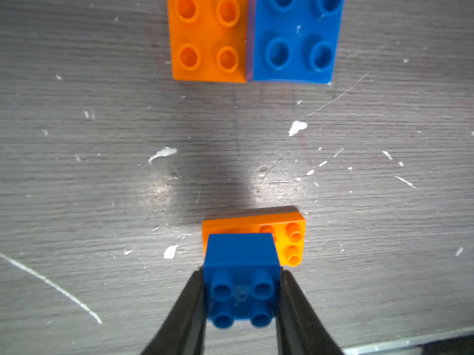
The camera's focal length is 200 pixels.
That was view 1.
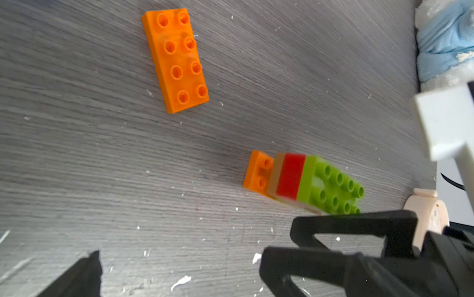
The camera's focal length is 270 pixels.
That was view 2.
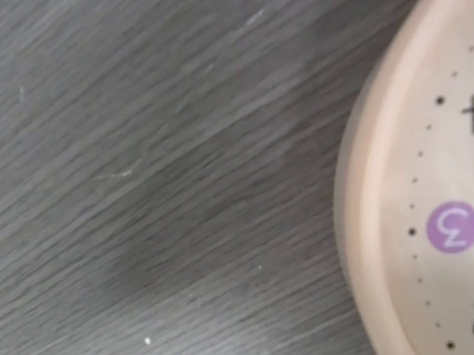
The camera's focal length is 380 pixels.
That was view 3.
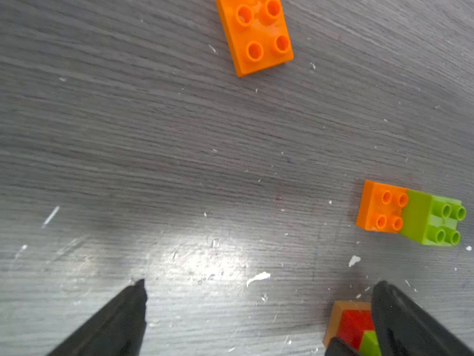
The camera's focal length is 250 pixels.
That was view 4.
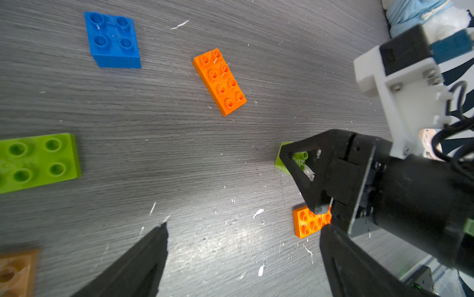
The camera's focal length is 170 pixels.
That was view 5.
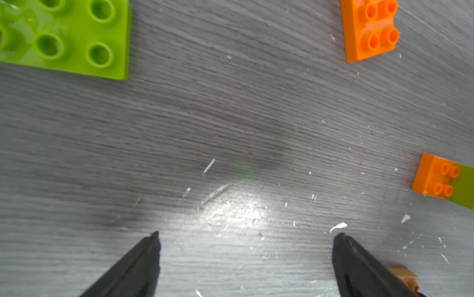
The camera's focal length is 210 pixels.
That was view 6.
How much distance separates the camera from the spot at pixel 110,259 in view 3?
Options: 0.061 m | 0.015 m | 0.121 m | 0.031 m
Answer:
0.121 m
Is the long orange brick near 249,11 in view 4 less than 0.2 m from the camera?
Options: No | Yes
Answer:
Yes
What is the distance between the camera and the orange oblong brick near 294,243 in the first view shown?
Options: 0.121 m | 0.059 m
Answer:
0.121 m
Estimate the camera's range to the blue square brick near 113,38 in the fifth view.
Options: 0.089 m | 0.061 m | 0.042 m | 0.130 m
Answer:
0.130 m
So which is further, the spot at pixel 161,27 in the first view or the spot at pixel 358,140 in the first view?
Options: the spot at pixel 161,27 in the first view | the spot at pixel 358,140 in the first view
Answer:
the spot at pixel 358,140 in the first view
